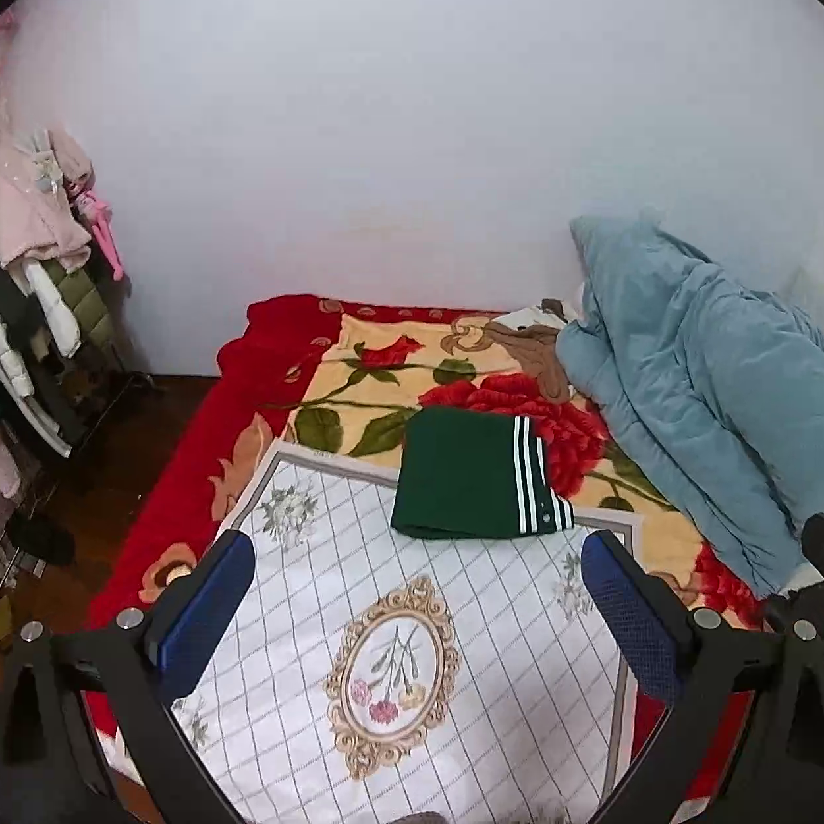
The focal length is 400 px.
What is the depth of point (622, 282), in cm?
91.7
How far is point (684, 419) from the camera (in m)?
0.774
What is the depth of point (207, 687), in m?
0.516
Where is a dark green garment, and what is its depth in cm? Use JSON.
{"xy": [472, 477], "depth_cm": 78.7}
